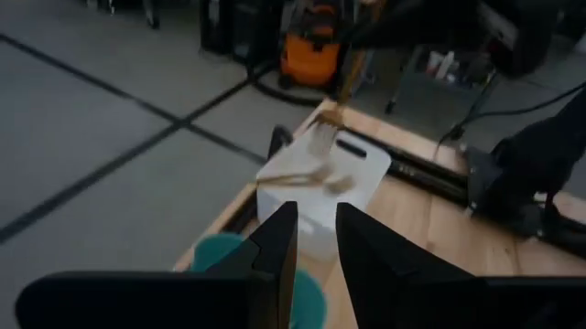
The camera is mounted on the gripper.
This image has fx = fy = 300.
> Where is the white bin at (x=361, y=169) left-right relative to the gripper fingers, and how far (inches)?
Right by 3.7 in.
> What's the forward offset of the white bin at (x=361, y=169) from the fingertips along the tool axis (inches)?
Roughly 13.6 in.
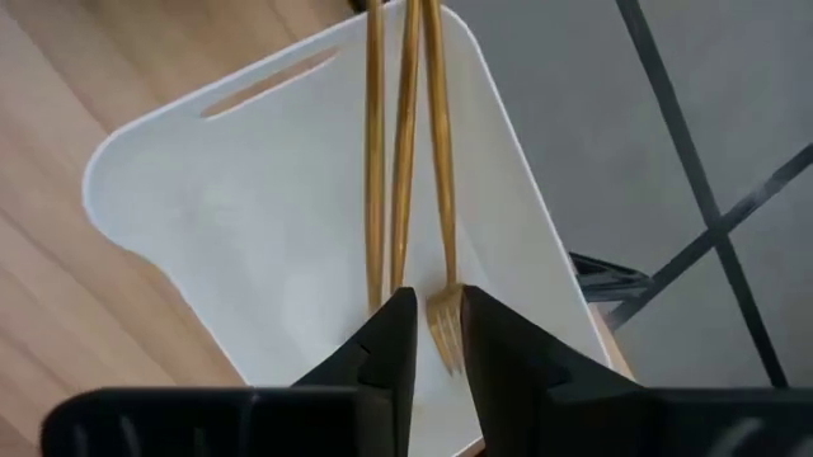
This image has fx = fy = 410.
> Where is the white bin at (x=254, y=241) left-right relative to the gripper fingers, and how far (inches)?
Left by 3.4 in.
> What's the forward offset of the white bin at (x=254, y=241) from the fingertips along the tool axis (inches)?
Roughly 3.8 in.
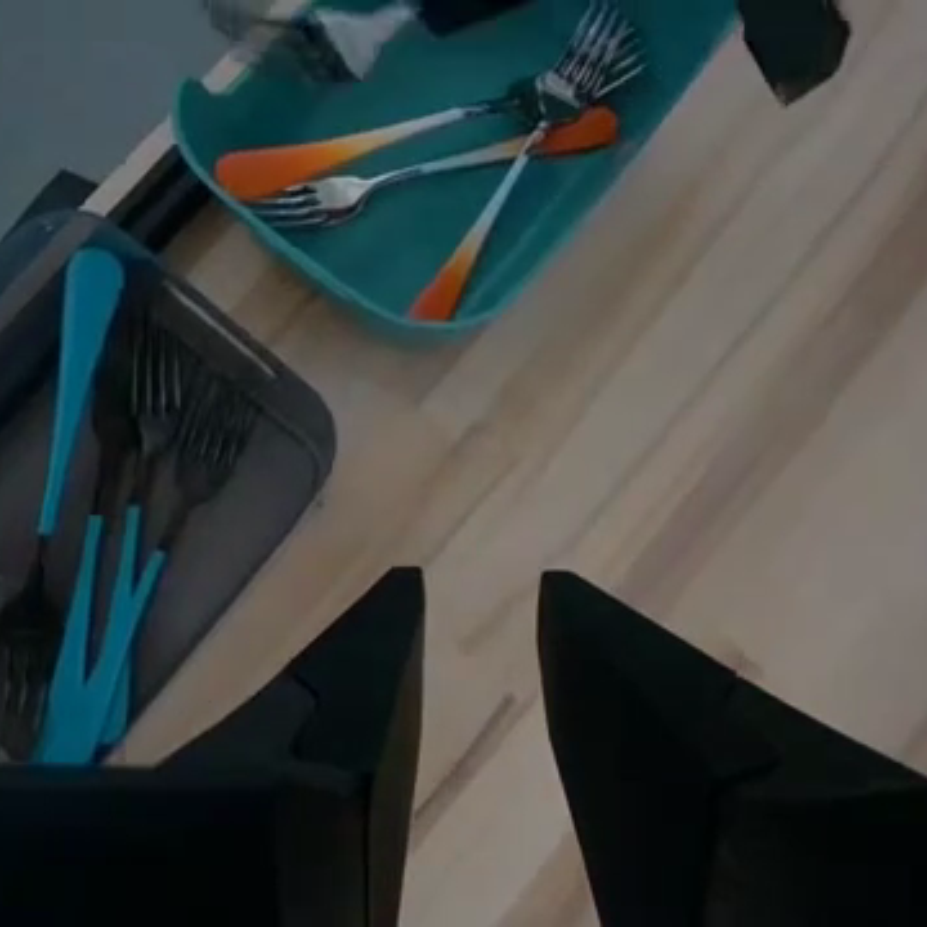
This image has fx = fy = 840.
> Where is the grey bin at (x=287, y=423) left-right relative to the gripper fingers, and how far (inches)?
Left by 2.7 in.
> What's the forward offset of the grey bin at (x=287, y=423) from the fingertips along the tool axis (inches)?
Roughly 9.7 in.
